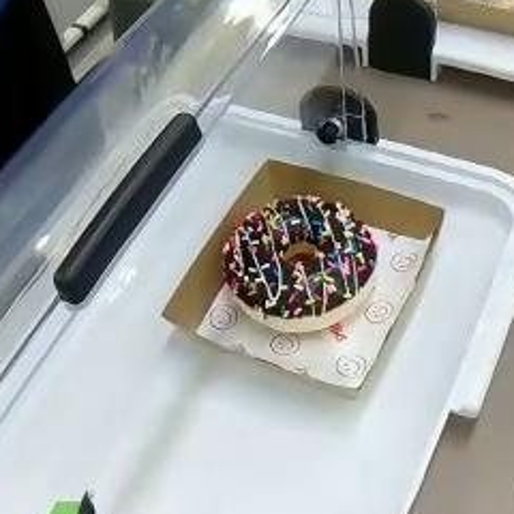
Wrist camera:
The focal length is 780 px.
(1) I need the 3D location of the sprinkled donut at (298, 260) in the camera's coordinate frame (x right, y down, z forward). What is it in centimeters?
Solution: (0.8, -0.3, 46.5)
